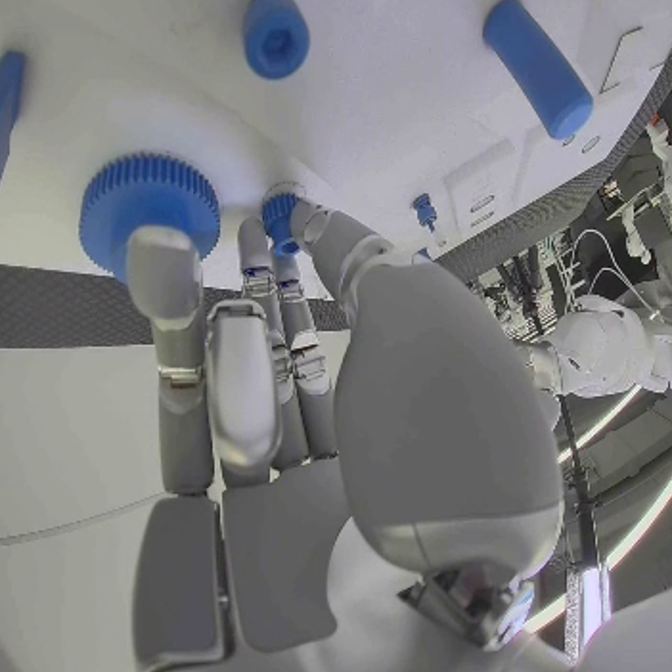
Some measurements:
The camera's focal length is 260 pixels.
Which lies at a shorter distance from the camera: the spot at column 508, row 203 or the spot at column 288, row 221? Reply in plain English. The spot at column 288, row 221.
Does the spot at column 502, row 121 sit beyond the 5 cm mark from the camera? yes
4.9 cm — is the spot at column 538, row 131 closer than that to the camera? no
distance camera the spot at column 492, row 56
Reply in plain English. I'd say 6.1 cm.
